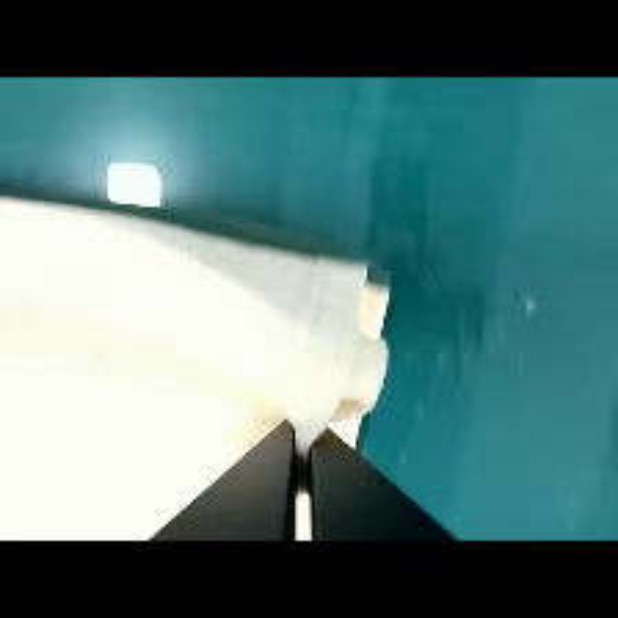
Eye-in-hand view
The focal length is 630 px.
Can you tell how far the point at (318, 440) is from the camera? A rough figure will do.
6 inches
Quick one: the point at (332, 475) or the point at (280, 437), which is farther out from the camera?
the point at (280, 437)
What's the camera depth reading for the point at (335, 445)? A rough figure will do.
6 inches
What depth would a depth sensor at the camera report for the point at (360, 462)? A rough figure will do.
5 inches
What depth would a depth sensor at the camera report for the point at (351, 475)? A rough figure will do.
5 inches
